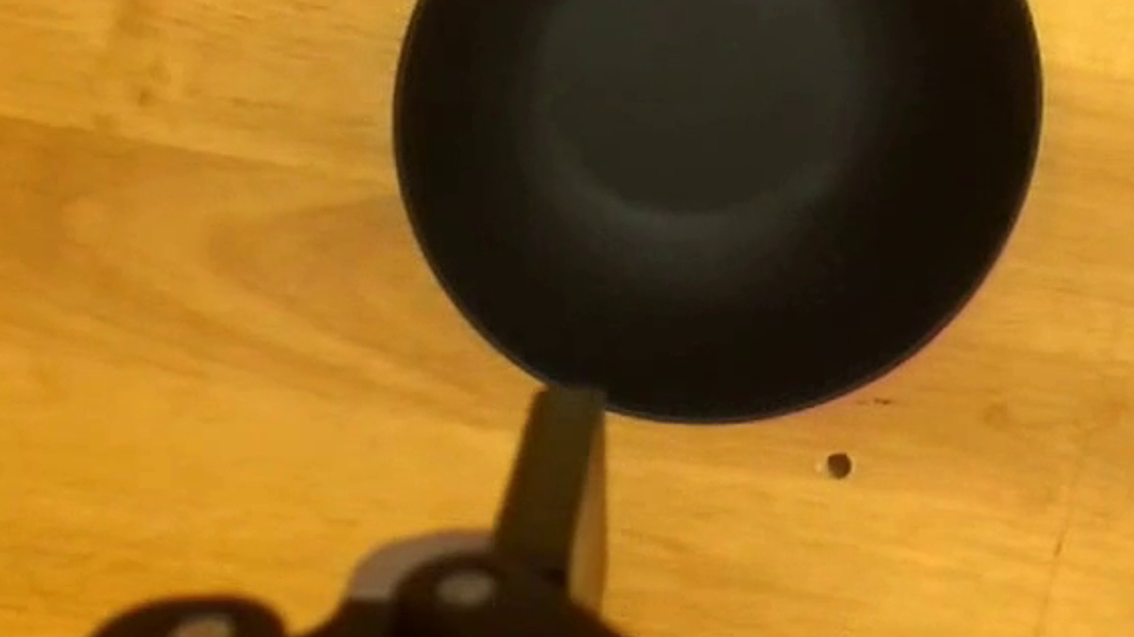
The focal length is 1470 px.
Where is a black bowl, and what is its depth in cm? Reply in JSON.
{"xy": [718, 97], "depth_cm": 46.3}
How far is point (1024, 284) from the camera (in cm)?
48.2
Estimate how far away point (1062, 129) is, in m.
0.470
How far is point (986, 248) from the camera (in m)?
0.413
